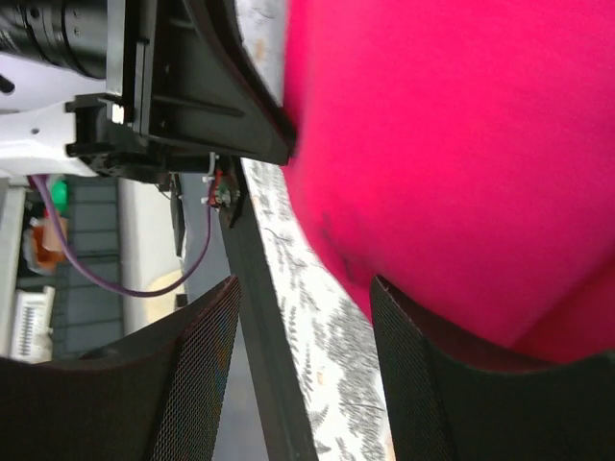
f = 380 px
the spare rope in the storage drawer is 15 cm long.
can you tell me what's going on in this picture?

a robot arm with a black gripper is at a bright pink cloth over a speckled surface, with the camera's own black gripper fingers at the bottom.

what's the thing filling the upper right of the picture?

a bright pink cloth

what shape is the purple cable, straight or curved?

curved, like a loose u

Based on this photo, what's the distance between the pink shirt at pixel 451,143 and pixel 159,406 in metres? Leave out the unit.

0.111

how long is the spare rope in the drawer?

the spare rope is 15 cm long.

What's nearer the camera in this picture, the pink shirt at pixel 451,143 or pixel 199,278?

pink shirt at pixel 451,143

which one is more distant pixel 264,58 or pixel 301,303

pixel 264,58

